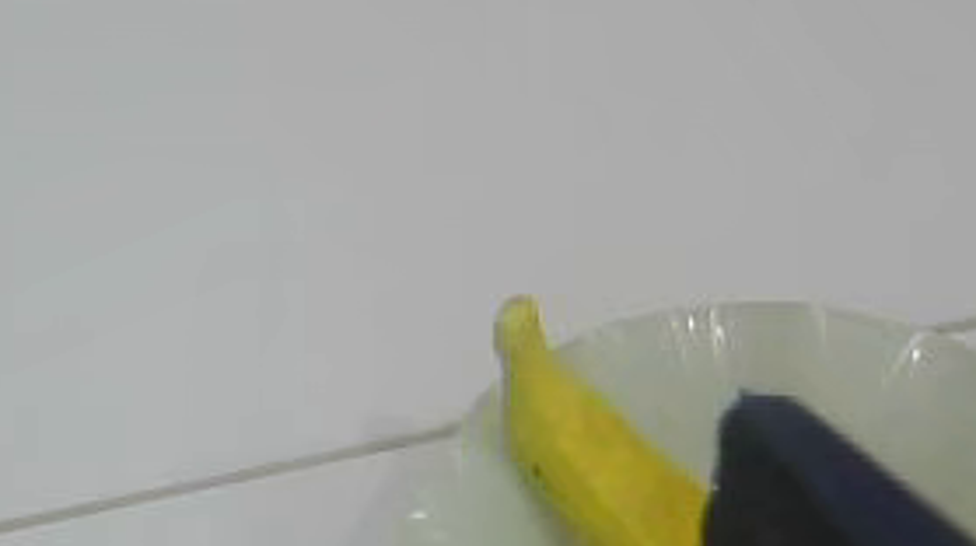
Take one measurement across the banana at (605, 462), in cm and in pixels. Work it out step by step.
Physical size ≈ 3.6 cm
Opposite edges: (553, 510), (636, 435)
Size in the image = √((636 - 553)² + (510 - 435)²) = 112 px
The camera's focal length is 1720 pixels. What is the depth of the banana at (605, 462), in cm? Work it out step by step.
Depth = focal length × physical size / size in the image = 1720 × 3.6 / 112 = 55.3 cm
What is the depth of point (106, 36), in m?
0.919
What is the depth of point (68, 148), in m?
0.837
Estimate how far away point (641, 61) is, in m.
0.815
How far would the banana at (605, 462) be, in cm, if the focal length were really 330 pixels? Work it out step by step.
Depth = focal length × physical size / size in the image = 330 × 3.6 / 112 = 10.6 cm
